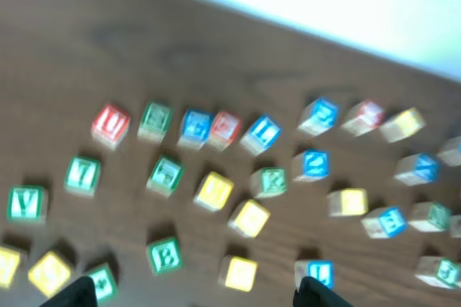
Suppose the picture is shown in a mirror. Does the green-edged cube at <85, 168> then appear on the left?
No
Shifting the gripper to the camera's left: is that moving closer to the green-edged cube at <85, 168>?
Yes
